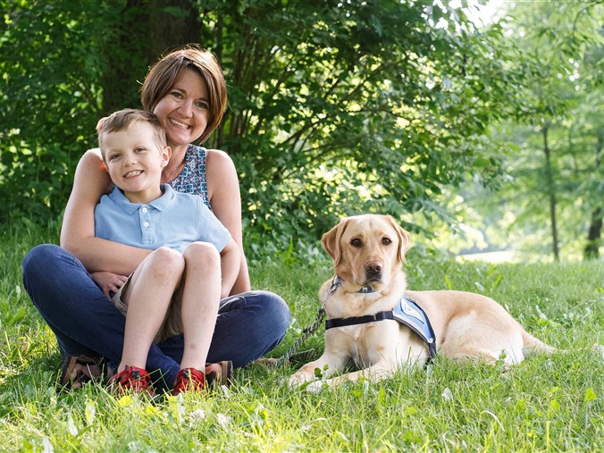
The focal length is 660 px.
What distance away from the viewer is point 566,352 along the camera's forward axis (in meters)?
3.61

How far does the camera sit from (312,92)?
7429mm

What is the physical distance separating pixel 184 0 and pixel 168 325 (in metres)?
4.63

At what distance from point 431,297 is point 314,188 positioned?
12.3 feet

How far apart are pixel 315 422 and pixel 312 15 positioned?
4830 millimetres

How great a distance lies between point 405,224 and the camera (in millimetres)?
7864

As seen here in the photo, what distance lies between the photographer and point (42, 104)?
23.2 ft

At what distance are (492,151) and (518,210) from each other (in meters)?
17.9

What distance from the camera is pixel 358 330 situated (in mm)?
3590

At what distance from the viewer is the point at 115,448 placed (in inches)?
89.4

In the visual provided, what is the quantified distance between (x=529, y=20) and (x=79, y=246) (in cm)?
1003

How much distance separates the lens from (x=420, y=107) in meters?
7.79

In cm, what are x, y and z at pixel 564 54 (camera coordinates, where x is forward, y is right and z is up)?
(805, 322, 211)

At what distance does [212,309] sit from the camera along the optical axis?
10.1ft

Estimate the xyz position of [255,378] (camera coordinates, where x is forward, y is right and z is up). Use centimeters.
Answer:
(333, -23, -76)

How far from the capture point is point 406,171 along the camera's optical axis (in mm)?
7755

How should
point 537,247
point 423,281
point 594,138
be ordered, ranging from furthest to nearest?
1. point 537,247
2. point 594,138
3. point 423,281

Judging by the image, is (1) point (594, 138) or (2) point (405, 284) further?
(1) point (594, 138)

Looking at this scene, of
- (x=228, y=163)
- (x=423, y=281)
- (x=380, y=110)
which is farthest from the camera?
(x=380, y=110)

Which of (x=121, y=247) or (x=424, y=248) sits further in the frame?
(x=424, y=248)

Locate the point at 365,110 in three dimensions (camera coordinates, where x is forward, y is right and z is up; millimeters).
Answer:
(7626, 738, 1342)

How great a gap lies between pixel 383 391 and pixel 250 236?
4140 millimetres

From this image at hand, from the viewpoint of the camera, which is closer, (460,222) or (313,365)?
(313,365)
